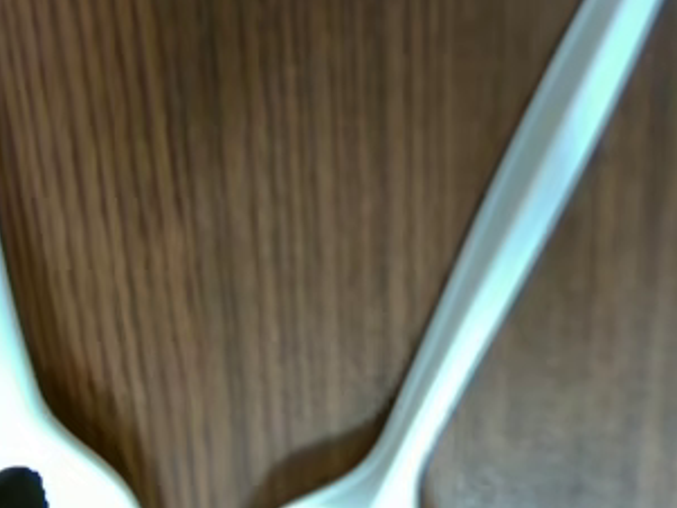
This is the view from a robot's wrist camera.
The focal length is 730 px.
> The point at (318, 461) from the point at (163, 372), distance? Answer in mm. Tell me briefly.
Just about 33 mm.
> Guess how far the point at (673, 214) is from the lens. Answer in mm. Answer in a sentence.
That's 113 mm.
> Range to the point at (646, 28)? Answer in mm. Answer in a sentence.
The point at (646, 28) sits about 107 mm away.
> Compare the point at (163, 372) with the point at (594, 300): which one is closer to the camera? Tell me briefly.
The point at (594, 300).
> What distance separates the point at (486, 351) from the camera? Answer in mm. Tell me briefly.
Roughly 125 mm from the viewpoint.
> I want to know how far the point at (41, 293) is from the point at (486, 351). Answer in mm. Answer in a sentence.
It comes to 83 mm.
